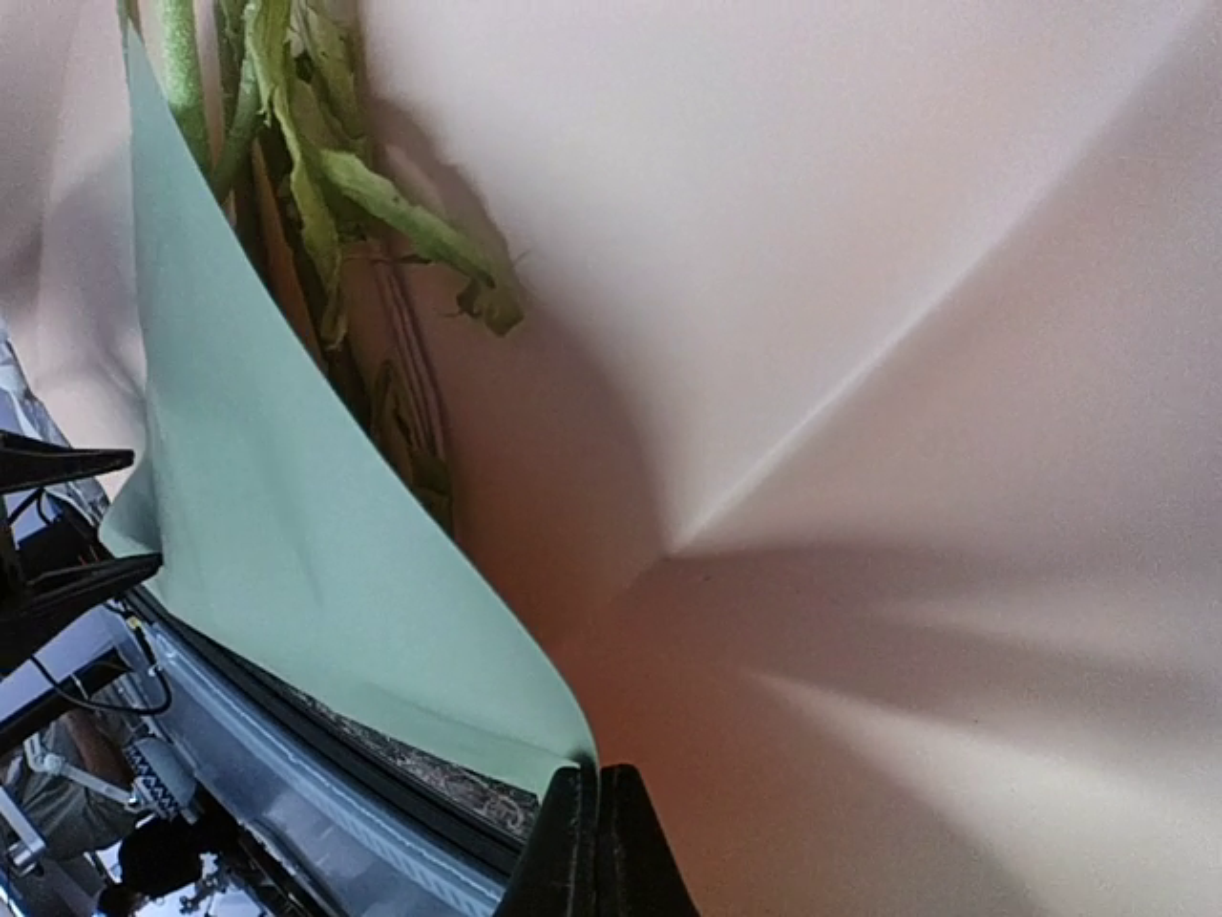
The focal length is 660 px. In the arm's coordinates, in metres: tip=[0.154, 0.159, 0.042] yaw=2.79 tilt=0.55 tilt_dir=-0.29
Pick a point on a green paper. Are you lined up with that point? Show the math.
Green paper: pixel (308, 562)
Going straight down, the gripper lands at: (684, 671)
Gap right in the picture ~ -0.094 m
Gap up in the picture ~ -0.002 m
Picture right, in the arm's axes = (cos(yaw), sin(yaw)) = (cos(2.79), sin(2.79)) = (-0.939, 0.344)
Picture up, in the arm's axes = (-sin(yaw), cos(yaw)) = (-0.344, -0.939)
Move = gap right * picture right + gap up * picture up = -0.094 * (-0.939, 0.344) + (-0.002) * (-0.344, -0.939) = (0.089, -0.030) m
Goal = tip + move = (0.154, 0.159) + (0.089, -0.030) = (0.243, 0.129) m
Length of the move = sqrt(0.089**2 + (-0.030)**2) = 0.094 m
Lined up (within 0.02 m)? 0.094 >= 0.02, so no
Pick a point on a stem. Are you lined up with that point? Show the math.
Stem: pixel (184, 77)
Going straight down, the gripper lands at: (684, 671)
Gap right in the picture ~ -0.137 m
Gap up in the picture ~ 0.119 m
Picture right, in the arm's axes = (cos(yaw), sin(yaw)) = (cos(2.79), sin(2.79)) = (-0.939, 0.344)
Picture up, in the arm's axes = (-sin(yaw), cos(yaw)) = (-0.344, -0.939)
Move = gap right * picture right + gap up * picture up = -0.137 * (-0.939, 0.344) + 0.119 * (-0.344, -0.939) = (0.088, -0.159) m
Goal = tip + move = (0.154, 0.159) + (0.088, -0.159) = (0.242, 0.000) m
Length of the move = sqrt(0.088**2 + (-0.159)**2) = 0.182 m
Lined up (within 0.02 m)? 0.182 >= 0.02, so no
